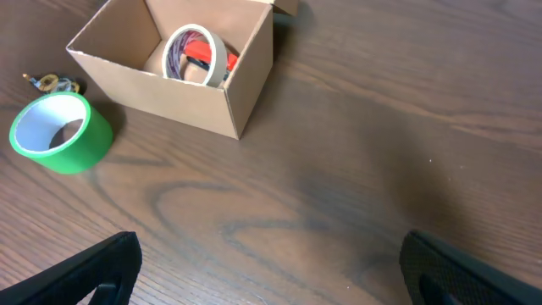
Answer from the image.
Query: to get to the box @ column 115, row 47, which way does the gripper go and how far on each axis
Result: 20.0 cm left, 4.7 cm up, 30.4 cm forward
Query: Which way is the green tape roll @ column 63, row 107 from the fingertips, left or right, and how far?
Result: 26.3 cm left
Query: Estimate depth: the green tape roll.
Result: Around 34.5 cm
